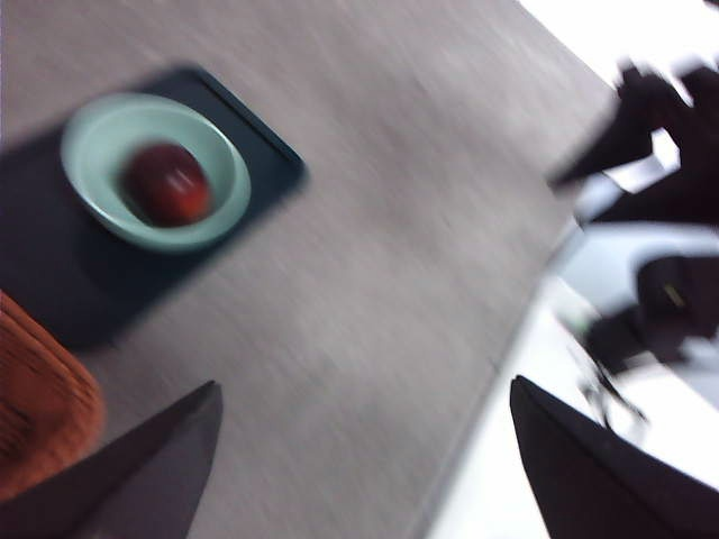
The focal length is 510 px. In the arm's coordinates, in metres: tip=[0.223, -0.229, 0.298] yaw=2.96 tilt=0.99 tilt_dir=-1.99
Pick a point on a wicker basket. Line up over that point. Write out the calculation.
Wicker basket: at (51, 399)
Going straight down, the gripper lands at: (229, 536)
Offset right in the picture ~ -0.117 m
Offset up in the picture ~ 0.060 m
Picture right, in the arm's axes = (cos(yaw), sin(yaw)) = (cos(2.96), sin(2.96)) = (-0.984, 0.181)
Picture up, in the arm's axes = (-sin(yaw), cos(yaw)) = (-0.181, -0.984)
Move = offset right * picture right + offset up * picture up = -0.117 * (-0.984, 0.181) + 0.060 * (-0.181, -0.984) = (0.104, -0.080) m
New position = tip + move = (0.223, -0.229) + (0.104, -0.080) = (0.327, -0.309) m
Distance to move = sqrt(0.104**2 + (-0.080)**2) = 0.131 m
Lined up before moving (within 0.02 m)? 0.131 >= 0.02, so no
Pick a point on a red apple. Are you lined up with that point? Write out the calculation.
Red apple: at (165, 184)
Going straight down, the gripper lands at: (229, 536)
Offset right in the picture ~ -0.087 m
Offset up in the picture ~ 0.221 m
Picture right, in the arm's axes = (cos(yaw), sin(yaw)) = (cos(2.96), sin(2.96)) = (-0.984, 0.181)
Picture up, in the arm's axes = (-sin(yaw), cos(yaw)) = (-0.181, -0.984)
Move = offset right * picture right + offset up * picture up = -0.087 * (-0.984, 0.181) + 0.221 * (-0.181, -0.984) = (0.046, -0.233) m
New position = tip + move = (0.223, -0.229) + (0.046, -0.233) = (0.269, -0.462) m
Distance to move = sqrt(0.046**2 + (-0.233)**2) = 0.237 m
Lined up (within 0.02 m)? 0.237 >= 0.02, so no
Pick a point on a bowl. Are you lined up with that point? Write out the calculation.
Bowl: at (110, 128)
Going straight down, the gripper lands at: (229, 536)
Offset right in the picture ~ -0.138 m
Offset up in the picture ~ 0.271 m
Picture right, in the arm's axes = (cos(yaw), sin(yaw)) = (cos(2.96), sin(2.96)) = (-0.984, 0.181)
Picture up, in the arm's axes = (-sin(yaw), cos(yaw)) = (-0.181, -0.984)
Move = offset right * picture right + offset up * picture up = -0.138 * (-0.984, 0.181) + 0.271 * (-0.181, -0.984) = (0.087, -0.292) m
New position = tip + move = (0.223, -0.229) + (0.087, -0.292) = (0.310, -0.521) m
Distance to move = sqrt(0.087**2 + (-0.292)**2) = 0.305 m
Lined up (within 0.02 m)? 0.305 >= 0.02, so no
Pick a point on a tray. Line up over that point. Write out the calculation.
Tray: at (83, 281)
Going straight down, the gripper lands at: (229, 536)
Offset right in the picture ~ -0.131 m
Offset up in the picture ~ 0.161 m
Picture right, in the arm's axes = (cos(yaw), sin(yaw)) = (cos(2.96), sin(2.96)) = (-0.984, 0.181)
Picture up, in the arm's axes = (-sin(yaw), cos(yaw)) = (-0.181, -0.984)
Move = offset right * picture right + offset up * picture up = -0.131 * (-0.984, 0.181) + 0.161 * (-0.181, -0.984) = (0.100, -0.182) m
New position = tip + move = (0.223, -0.229) + (0.100, -0.182) = (0.323, -0.411) m
Distance to move = sqrt(0.100**2 + (-0.182)**2) = 0.208 m
Lined up before moving (within 0.02 m)? 0.208 >= 0.02, so no
